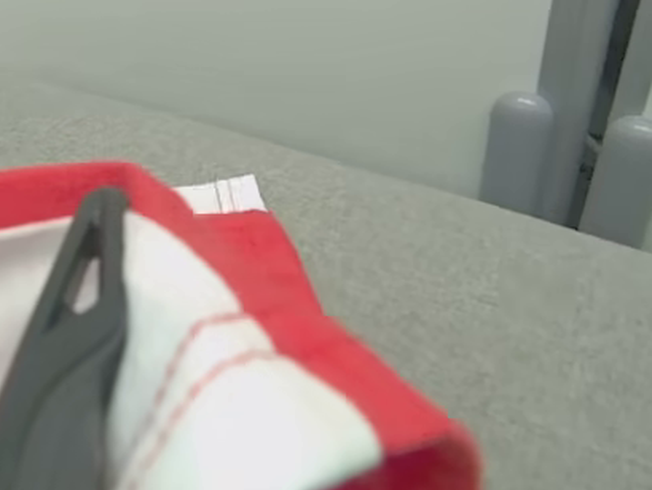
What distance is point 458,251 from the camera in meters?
0.304

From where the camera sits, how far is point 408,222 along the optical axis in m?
0.317

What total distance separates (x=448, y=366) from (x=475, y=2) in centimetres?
36.4

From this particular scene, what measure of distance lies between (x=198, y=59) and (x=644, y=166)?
0.361 m

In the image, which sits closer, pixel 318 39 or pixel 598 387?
pixel 598 387

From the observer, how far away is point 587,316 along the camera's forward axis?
28.2 cm

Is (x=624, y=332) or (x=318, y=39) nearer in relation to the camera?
(x=624, y=332)

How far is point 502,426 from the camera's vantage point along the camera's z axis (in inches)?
9.55

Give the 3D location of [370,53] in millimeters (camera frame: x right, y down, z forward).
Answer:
(33, -148, 613)

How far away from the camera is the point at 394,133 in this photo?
652 millimetres

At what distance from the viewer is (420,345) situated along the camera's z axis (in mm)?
264

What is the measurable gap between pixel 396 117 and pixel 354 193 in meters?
0.323

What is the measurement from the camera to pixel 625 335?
27.6 cm

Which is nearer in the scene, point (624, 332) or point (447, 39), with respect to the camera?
point (624, 332)

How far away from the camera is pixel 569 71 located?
22.20 inches

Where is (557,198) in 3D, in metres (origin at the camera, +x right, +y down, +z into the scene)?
(0.163, -0.037, 0.621)

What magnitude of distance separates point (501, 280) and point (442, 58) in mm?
334

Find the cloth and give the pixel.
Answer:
(220, 415)
